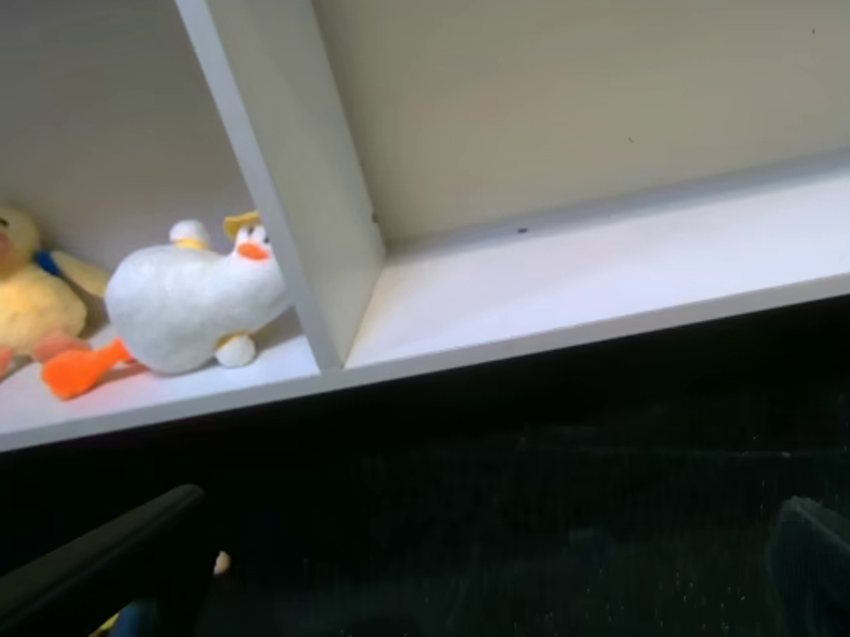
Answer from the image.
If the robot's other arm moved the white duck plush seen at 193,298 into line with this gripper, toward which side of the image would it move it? right
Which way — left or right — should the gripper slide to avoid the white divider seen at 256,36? right
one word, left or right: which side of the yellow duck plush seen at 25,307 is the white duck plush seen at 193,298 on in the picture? right
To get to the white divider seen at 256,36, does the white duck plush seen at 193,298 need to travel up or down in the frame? up
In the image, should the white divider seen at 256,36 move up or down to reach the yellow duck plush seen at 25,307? down
